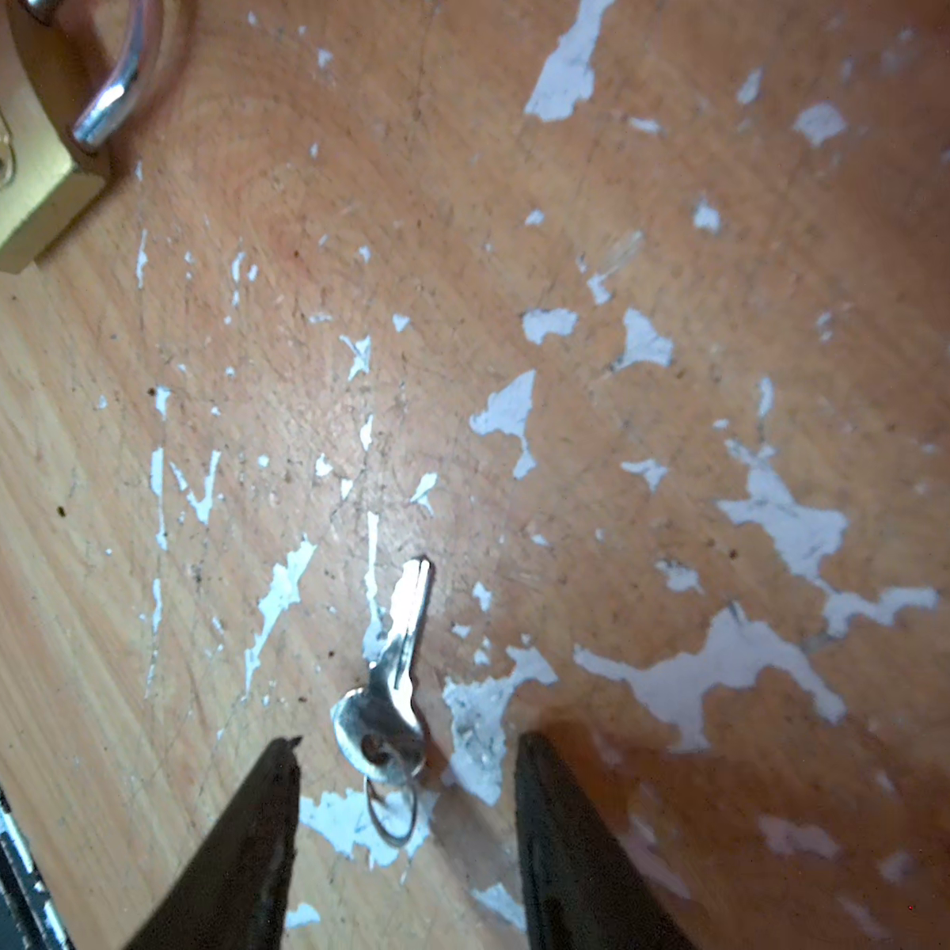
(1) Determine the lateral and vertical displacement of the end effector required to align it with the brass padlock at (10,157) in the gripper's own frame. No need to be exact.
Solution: Left by 87 millimetres, up by 90 millimetres
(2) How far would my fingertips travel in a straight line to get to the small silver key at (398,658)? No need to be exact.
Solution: 18 millimetres
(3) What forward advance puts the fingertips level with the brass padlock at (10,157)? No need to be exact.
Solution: 75 millimetres
